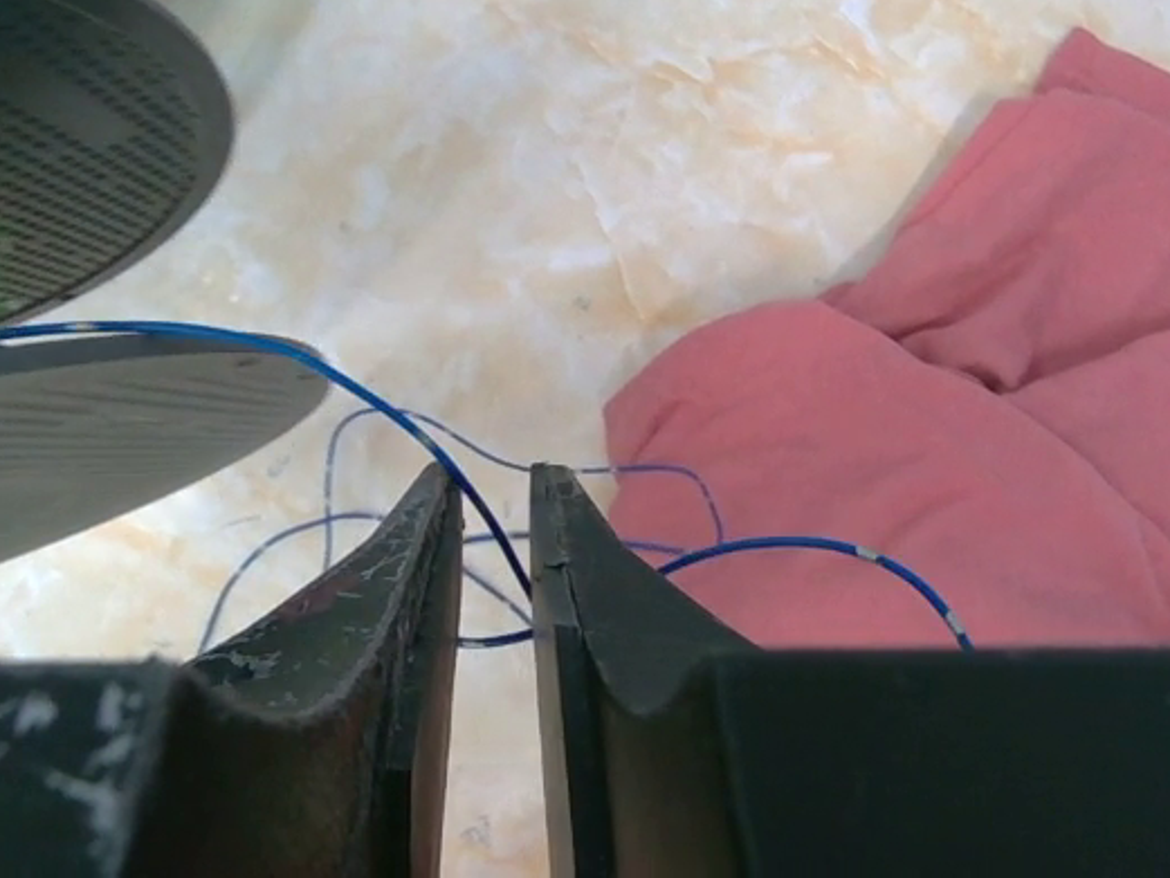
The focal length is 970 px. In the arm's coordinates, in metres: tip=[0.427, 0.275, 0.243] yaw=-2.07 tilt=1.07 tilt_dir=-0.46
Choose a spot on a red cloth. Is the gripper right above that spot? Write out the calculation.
Red cloth: at (1090, 412)
Where the gripper would land: (559, 516)
Offset right in the picture: about 0.179 m
Offset up in the picture: about 0.033 m
Picture right, in the arm's axes = (cos(yaw), sin(yaw)) = (cos(-2.07), sin(-2.07)) = (-0.479, -0.878)
Picture up, in the arm's axes = (-sin(yaw), cos(yaw)) = (0.878, -0.479)
Move = offset right * picture right + offset up * picture up = 0.179 * (-0.479, -0.878) + 0.033 * (0.878, -0.479) = (-0.057, -0.173) m
Goal = tip + move = (0.427, 0.275) + (-0.057, -0.173) = (0.370, 0.102) m
Distance to move = sqrt((-0.057)^2 + (-0.173)^2) = 0.182 m
Lined up (within 0.02 m)? 0.182 >= 0.02, so no
